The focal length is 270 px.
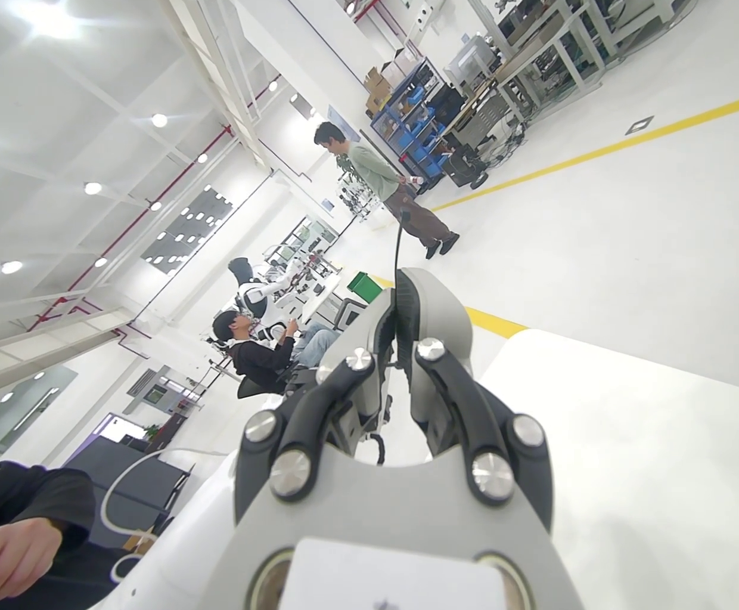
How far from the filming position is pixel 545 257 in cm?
149.4

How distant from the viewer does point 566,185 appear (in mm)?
1736

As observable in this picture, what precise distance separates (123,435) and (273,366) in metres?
5.041

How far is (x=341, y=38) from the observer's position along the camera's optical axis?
12.881 feet

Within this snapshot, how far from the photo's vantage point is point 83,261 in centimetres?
565.3

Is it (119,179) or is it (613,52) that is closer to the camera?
(613,52)

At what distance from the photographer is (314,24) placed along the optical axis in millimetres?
3843

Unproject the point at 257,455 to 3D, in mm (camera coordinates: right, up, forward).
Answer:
(-26, -35, 69)

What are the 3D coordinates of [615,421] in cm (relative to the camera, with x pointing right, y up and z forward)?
(29.9, -14.0, 30.6)

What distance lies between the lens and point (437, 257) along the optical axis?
2720 millimetres

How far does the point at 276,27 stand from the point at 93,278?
5.889 m

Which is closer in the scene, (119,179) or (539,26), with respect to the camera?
(539,26)

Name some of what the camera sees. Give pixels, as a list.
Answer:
- zip tie (398, 248)

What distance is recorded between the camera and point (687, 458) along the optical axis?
0.244 m

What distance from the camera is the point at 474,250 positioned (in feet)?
7.166

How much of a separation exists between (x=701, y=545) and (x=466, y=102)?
429.5 cm

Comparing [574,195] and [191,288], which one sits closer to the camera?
[574,195]

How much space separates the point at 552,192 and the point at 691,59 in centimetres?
120.4
